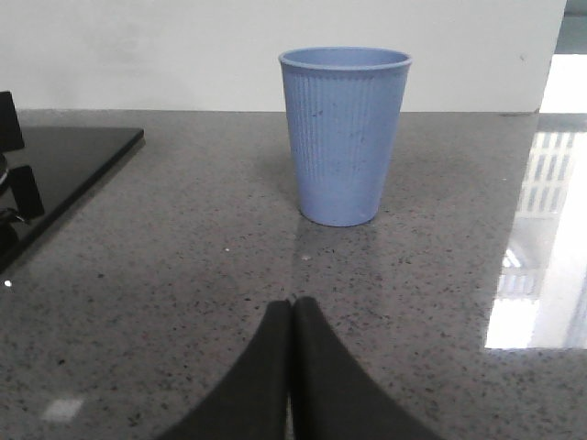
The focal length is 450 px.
Nearer to camera: the pale blue cup at pixel (345,133), or the surface at (509,218)? The pale blue cup at pixel (345,133).
Camera distance of the surface at (405,309) in metres? No need to be exact. 0.23 metres.
Please compare the surface at (138,184) and the surface at (157,391) and say which is nearer to the camera. The surface at (157,391).
please estimate depth for the surface at (379,350)
In metres, please. No need to be exact. 0.21 metres.
Is the separation between the surface at (171,270) and the camera under 0.6 metres? (Y/N) Y.
What's the camera depth reading for the surface at (538,291) in metres? No need to be exact. 0.25 metres.
